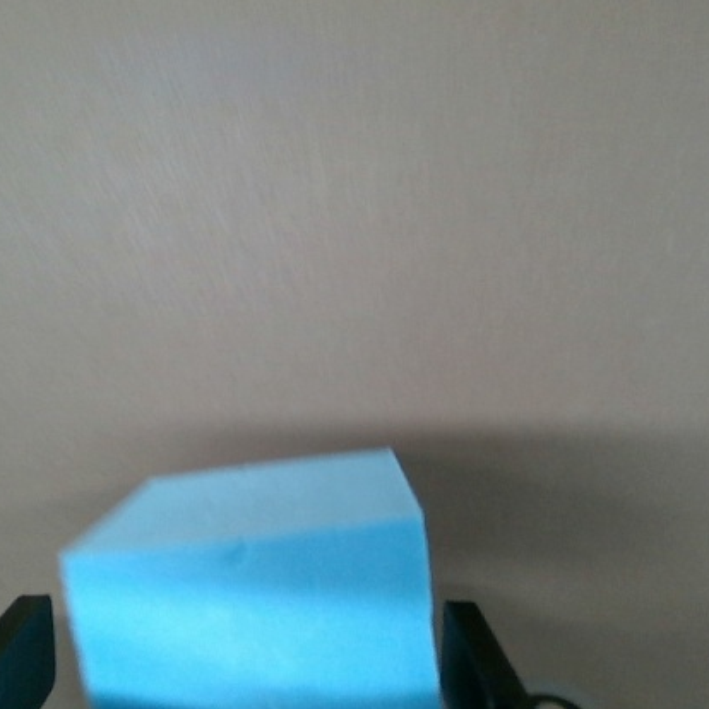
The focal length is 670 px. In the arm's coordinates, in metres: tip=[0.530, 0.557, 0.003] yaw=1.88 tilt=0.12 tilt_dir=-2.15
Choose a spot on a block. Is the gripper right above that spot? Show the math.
Block: at (252, 601)
Where the gripper would land: (253, 613)
Gap right in the image ≈ 0.008 m
Gap up in the image ≈ 0.024 m
Image right, in the arm's axes = (cos(yaw), sin(yaw)) = (cos(1.88), sin(1.88)) = (-0.304, 0.953)
Image up, in the arm's axes = (-sin(yaw), cos(yaw)) = (-0.953, -0.304)
Move = gap right × image right + gap up × image up = 0.008 × (-0.304, 0.953) + 0.024 × (-0.953, -0.304) = (-0.025, 0.000) m
Goal = tip + move = (0.530, 0.557) + (-0.025, 0.000) = (0.505, 0.557) m
Length of the move = √((-0.025)² + 0.000²) = 0.025 m
Lined up (within 0.02 m)? 0.025 ≥ 0.02, so no
